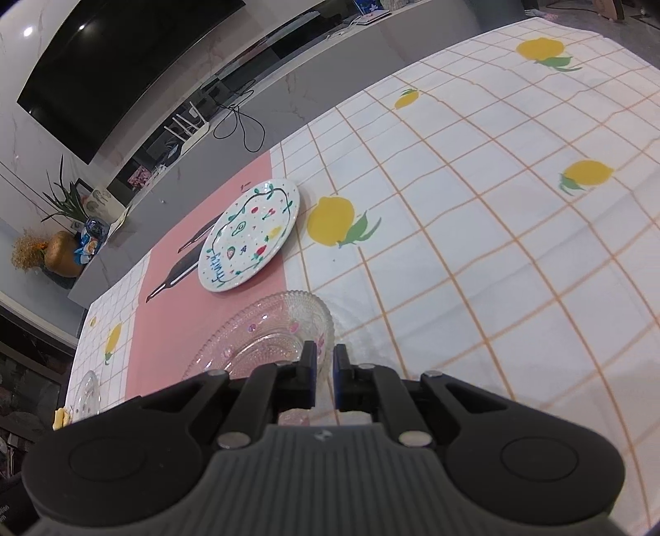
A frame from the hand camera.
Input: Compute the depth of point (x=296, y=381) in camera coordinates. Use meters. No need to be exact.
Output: That's 0.09 meters.
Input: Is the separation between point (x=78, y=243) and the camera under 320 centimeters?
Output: Yep.
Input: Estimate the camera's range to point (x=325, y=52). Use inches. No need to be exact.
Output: The depth is 42 inches.
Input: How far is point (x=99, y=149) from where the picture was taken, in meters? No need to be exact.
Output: That's 1.30 meters.
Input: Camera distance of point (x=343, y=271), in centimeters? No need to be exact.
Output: Approximately 23 centimeters.
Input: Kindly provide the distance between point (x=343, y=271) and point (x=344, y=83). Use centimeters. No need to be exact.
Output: Best guess: 126 centimeters.
